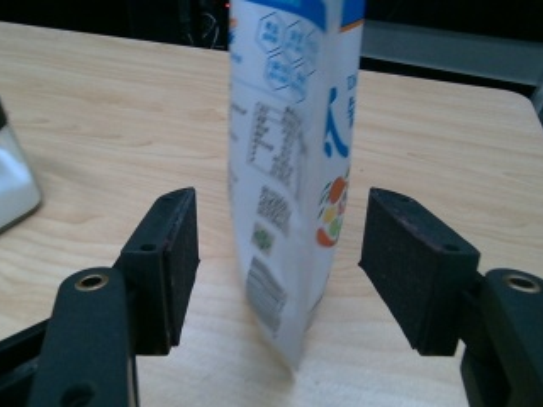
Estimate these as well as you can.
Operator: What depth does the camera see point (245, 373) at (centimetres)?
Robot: about 17.8cm
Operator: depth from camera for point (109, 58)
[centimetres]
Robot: about 47.2cm
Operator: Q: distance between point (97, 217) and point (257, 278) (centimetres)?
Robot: about 14.3cm
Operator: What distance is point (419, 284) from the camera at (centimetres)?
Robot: about 8.0cm
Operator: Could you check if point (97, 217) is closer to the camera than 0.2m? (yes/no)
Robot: no
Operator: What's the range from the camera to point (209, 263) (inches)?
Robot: about 8.9in
